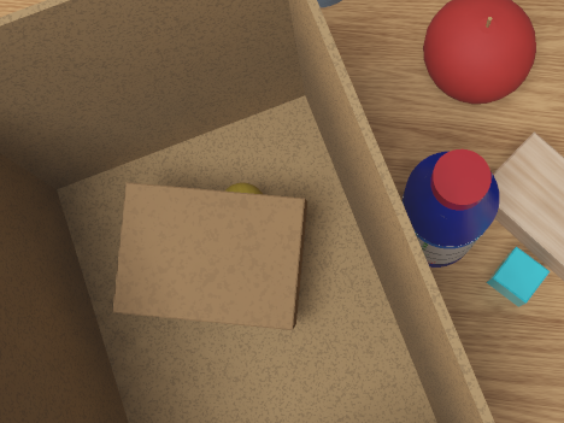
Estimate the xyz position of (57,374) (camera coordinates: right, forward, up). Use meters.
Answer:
(-0.123, 0.431, -0.089)

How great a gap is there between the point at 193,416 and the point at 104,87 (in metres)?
0.225

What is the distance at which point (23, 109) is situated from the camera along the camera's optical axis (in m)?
0.433

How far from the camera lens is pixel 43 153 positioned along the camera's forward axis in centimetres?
49.8

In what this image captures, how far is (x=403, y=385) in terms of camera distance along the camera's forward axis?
512mm

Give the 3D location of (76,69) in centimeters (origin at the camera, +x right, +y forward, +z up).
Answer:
(-10.8, 41.2, 7.5)

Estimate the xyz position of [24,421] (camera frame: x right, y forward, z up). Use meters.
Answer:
(-0.121, 0.369, -0.098)

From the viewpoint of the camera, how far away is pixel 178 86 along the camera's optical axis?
1.557ft

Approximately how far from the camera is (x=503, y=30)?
0.490m

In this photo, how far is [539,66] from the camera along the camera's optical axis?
0.554 m

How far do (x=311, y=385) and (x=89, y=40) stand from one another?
26.5cm

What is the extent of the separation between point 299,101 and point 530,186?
0.173m

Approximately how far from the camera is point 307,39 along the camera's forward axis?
15.69 inches

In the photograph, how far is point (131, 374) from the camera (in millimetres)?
531

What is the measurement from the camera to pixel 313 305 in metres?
0.529
